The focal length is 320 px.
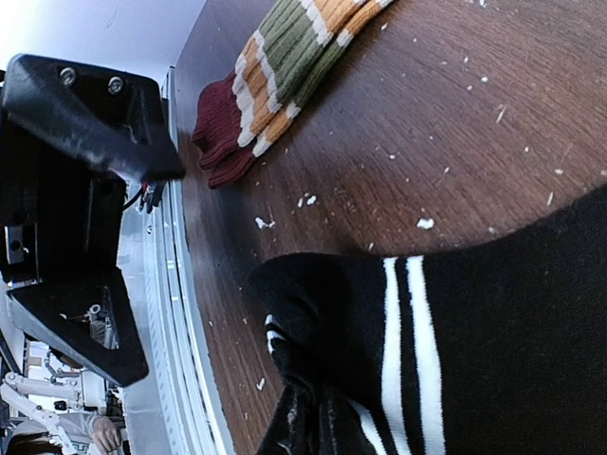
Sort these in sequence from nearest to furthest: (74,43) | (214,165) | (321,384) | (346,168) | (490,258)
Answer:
(490,258)
(321,384)
(346,168)
(214,165)
(74,43)

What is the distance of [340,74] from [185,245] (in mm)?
182

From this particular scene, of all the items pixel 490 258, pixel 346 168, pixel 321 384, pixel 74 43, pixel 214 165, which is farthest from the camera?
pixel 74 43

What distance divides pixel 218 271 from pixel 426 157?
0.448 ft

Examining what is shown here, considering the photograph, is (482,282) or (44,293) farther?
(44,293)

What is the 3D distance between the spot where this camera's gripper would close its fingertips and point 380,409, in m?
0.026

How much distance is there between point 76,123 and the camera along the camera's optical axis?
0.070 metres

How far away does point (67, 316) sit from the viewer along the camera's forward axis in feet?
0.393

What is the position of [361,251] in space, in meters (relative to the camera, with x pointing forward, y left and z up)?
(0.098, -0.016, -0.008)

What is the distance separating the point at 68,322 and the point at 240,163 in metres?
0.113

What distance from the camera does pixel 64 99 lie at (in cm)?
7.2

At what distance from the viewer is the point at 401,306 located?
76mm

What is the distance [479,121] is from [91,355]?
14.9cm

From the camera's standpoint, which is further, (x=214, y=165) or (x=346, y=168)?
(x=214, y=165)

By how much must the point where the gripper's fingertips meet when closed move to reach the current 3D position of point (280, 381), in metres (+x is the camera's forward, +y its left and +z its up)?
(0.028, 0.013, -0.009)

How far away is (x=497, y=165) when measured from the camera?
0.066 meters

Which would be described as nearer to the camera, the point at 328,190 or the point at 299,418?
the point at 299,418

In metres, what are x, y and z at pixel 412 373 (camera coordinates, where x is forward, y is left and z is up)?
(0.070, -0.025, -0.036)

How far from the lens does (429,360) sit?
68 mm

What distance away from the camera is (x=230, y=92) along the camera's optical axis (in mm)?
170

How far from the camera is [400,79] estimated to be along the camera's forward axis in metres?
0.093

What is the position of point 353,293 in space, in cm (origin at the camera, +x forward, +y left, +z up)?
(8.9, -1.3, -1.9)

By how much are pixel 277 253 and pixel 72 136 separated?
9.0 cm

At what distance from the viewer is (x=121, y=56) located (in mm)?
465

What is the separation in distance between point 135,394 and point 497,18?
538 millimetres

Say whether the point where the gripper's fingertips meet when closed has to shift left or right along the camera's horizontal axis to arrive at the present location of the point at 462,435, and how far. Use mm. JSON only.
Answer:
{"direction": "right", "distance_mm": 33}

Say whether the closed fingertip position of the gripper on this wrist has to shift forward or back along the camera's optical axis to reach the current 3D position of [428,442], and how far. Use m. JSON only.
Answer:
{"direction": "back", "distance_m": 0.030}
